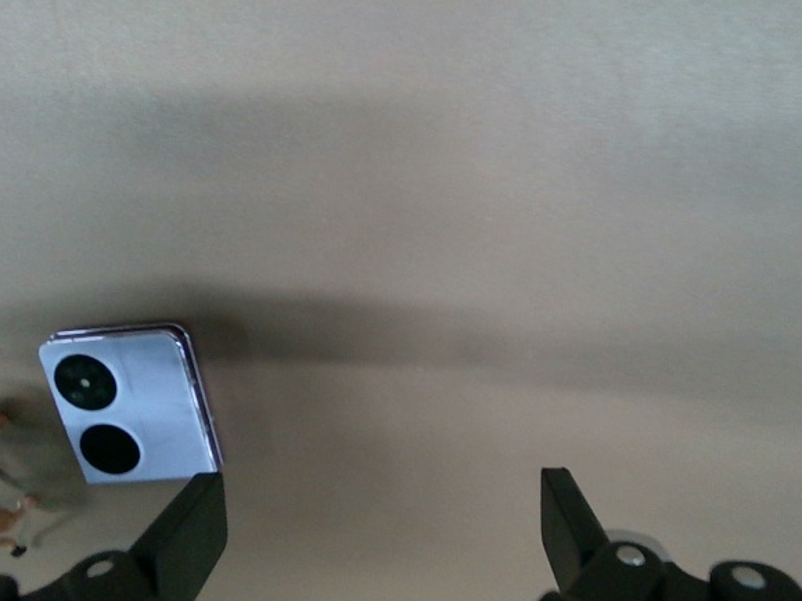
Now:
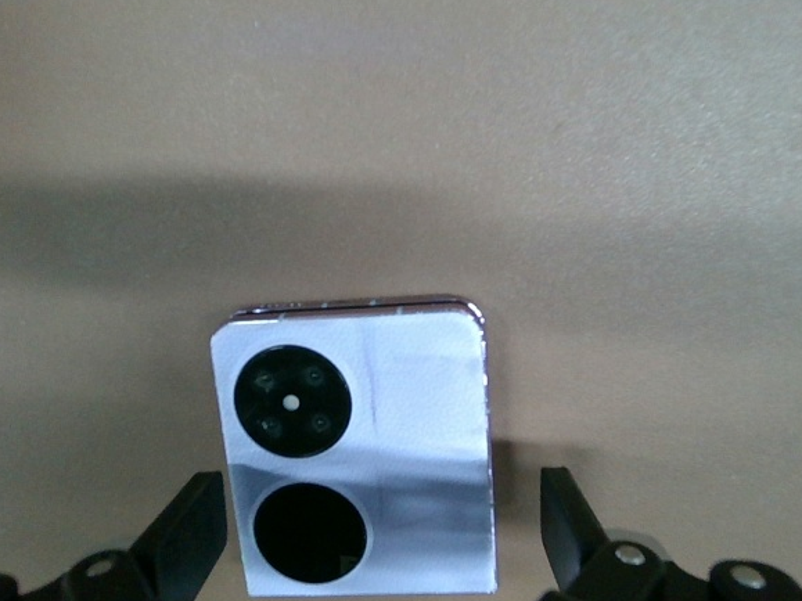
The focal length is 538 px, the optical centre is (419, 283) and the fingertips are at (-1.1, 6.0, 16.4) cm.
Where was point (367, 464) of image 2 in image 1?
[132, 413]
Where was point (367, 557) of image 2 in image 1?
[143, 458]
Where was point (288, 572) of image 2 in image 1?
[104, 469]
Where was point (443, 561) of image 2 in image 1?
[183, 459]
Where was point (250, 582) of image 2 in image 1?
[86, 476]
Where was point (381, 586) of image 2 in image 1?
[154, 473]
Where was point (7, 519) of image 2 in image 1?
out of view
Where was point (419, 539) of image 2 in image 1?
[167, 449]
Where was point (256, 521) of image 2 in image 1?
[81, 444]
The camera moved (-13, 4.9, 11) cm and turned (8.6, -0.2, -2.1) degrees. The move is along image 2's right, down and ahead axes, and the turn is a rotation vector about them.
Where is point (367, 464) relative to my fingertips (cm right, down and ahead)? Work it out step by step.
Same point in image 1: (132, 413)
Lens distortion: small
Corrected for the turn = (132, 413) rotated by (-8.6, 0.2, 2.1) degrees = (114, 491)
Disparity in x = 114 − 367 = -253 px
Pixels from centre = 114 − 419 = -305 px
Depth = (focal length × move right − pixels from centre × move ahead) ÷ disparity = (538 × (-13) − (-305) × 11) ÷ (-253) = (-6994 − (-3355)) ÷ (-253) = -3639 ÷ (-253) = 14.4 cm
Right of the camera = (x − centre x) × depth ÷ focal length = (367 − 419) × 14.4 ÷ 538 = -1.4 cm
Down from the camera = (y − centre y) × depth ÷ focal length = (464 − 283) × 14.4 ÷ 538 = 4.8 cm
Offset = (right, down, depth) − fingertips = (-1.4, 4.8, 14.4) − (-1.1, 6.0, 16.4) = (-0.3, -1.2, -2.0) cm
If I closed now, would that point be between the fingertips? maybe
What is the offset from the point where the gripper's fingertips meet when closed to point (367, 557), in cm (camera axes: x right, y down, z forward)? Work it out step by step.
Same point in image 1: (143, 458)
Lens distortion: small
Corrected for the turn = (143, 458) rotated by (-8.6, 0.2, 2.1) degrees = (120, 541)
Disparity in x = 120 − 367 = -247 px
Pixels from centre = 120 − 419 = -299 px
Depth = (focal length × move right − pixels from centre × move ahead) ÷ disparity = (538 × (-13) − (-299) × 11) ÷ (-247) = (-6994 − (-3289)) ÷ (-247) = -3705 ÷ (-247) = 15.0 cm
Right of the camera = (x − centre x) × depth ÷ focal length = (367 − 419) × 15.0 ÷ 538 = -1.4 cm
Down from the camera = (y − centre y) × depth ÷ focal length = (557 − 283) × 15.0 ÷ 538 = 7.6 cm
Offset = (right, down, depth) − fingertips = (-1.4, 7.6, 15.0) − (-1.1, 6.0, 16.4) = (-0.3, 1.6, -1.4) cm
If I closed now, would that point be between the fingertips? maybe
